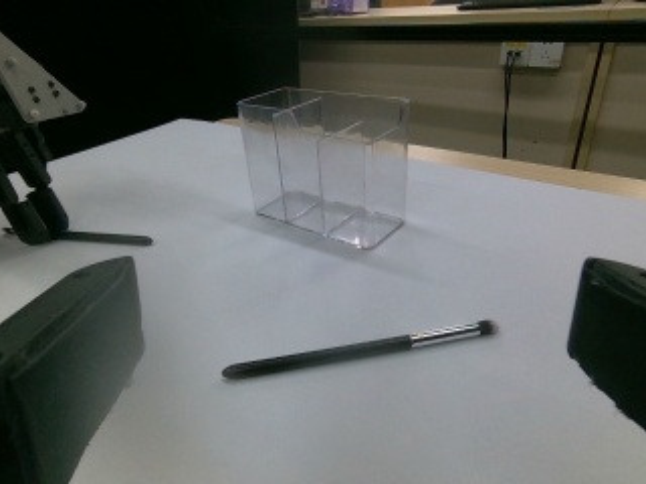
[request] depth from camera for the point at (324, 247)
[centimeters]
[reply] I'd say 34.2 cm.
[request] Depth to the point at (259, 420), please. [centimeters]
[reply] It's about 20.9 cm away.
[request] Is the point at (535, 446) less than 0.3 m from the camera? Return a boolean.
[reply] true
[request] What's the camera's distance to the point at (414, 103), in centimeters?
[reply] Around 157.5 cm.
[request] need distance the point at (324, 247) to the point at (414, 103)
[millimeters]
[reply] Approximately 1371 mm.
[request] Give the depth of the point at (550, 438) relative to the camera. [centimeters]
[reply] Depth: 19.0 cm.
